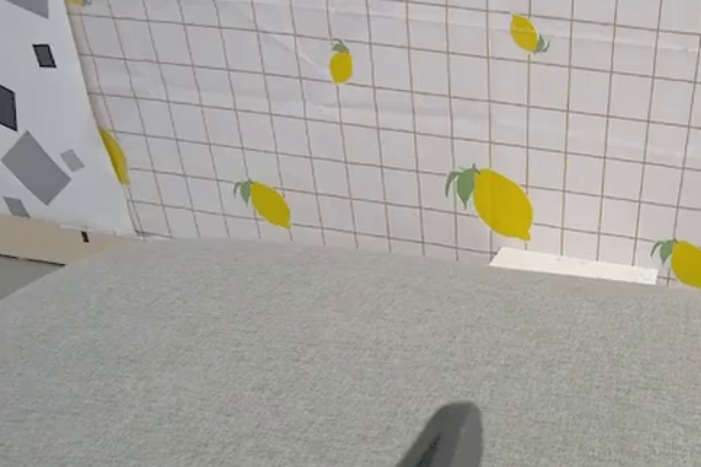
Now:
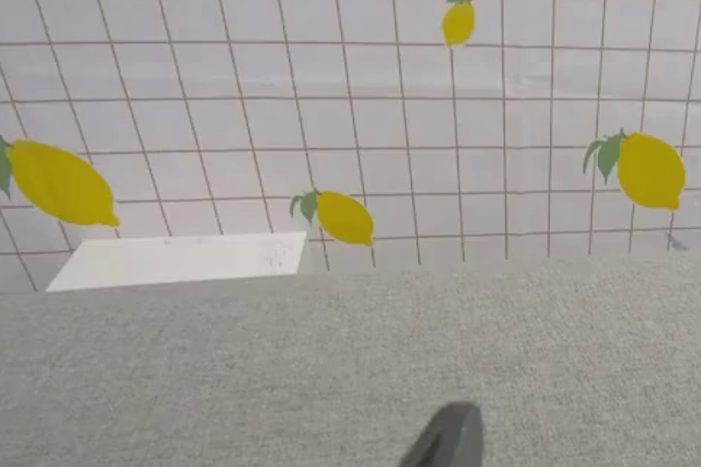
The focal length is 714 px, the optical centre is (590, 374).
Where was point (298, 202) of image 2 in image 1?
[659, 246]
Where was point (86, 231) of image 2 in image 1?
[506, 240]
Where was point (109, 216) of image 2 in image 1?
[524, 233]
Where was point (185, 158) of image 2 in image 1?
[590, 200]
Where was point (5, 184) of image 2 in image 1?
[465, 198]
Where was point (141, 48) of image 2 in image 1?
[586, 117]
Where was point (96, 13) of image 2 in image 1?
[564, 90]
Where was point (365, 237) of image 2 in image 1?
out of view
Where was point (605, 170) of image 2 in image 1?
out of view
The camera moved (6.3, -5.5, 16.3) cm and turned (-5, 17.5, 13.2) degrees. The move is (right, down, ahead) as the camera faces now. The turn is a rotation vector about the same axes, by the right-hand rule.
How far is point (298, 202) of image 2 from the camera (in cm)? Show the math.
In image 1: (659, 246)
Lens distortion: small
Corrected for the turn = (659, 246) rotated by (5, -17.5, -13.2) degrees = (399, 189)
Disparity in x = 399 - 298 = 101 px
Pixels from centre = 399 - 590 = -191 px
Depth = (focal length · move right - pixels from centre · move ahead) / disparity = (714 · 6.3 - (-191) · 16.3) / 101 = (4498.2 - (-3113.3)) / 101 = 7611.5 / 101 = 75.4 cm
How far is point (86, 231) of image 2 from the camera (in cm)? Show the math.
In image 1: (506, 240)
Lens distortion: too large to triangulate
Depth ≈ 71.8 cm
